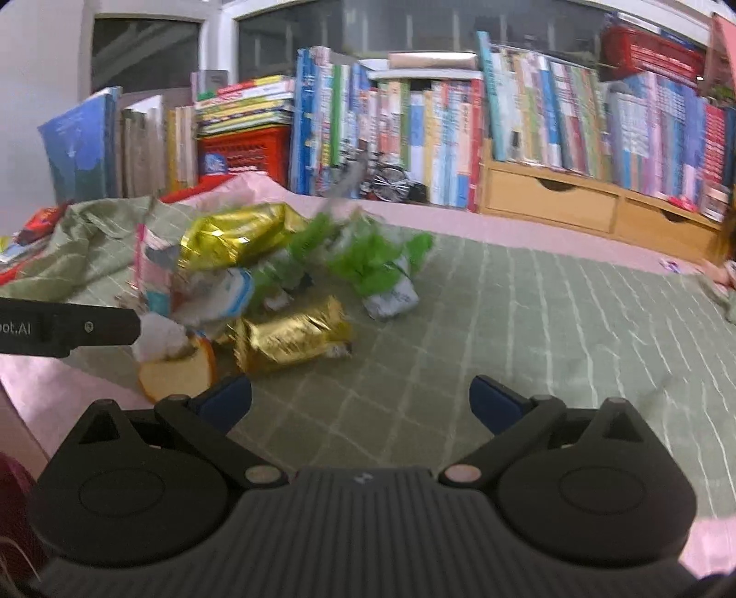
Query: How far is the point at (x=100, y=159) from me, looking through this camera?
Options: 0.24 m | 0.38 m
Result: 0.38 m
Query: How far is the point at (x=232, y=38) from me, looking through this camera?
Options: 2.71 m | 1.41 m | 0.73 m | 0.38 m
Result: 0.73 m
Query: How far is the point at (x=319, y=31) from me, looking through this camera?
Options: 1.57 m | 0.74 m
Result: 0.74 m
Query: How far is the point at (x=333, y=132) from me, looking through this camera?
Options: 0.58 m | 0.35 m
Result: 0.58 m
Query: How far is the point at (x=534, y=304) from me, looking through this camera?
Options: 0.13 m | 0.27 m
Result: 0.27 m
Query: How far is the point at (x=152, y=306) from me, looking through this camera?
Options: 0.20 m | 0.30 m | 0.44 m | 0.13 m
Result: 0.20 m
Query: Not the pixel distance, the real one: how far is the point at (x=319, y=31) from the point at (x=152, y=306)?
Options: 0.50 m | 0.91 m
Result: 0.91 m
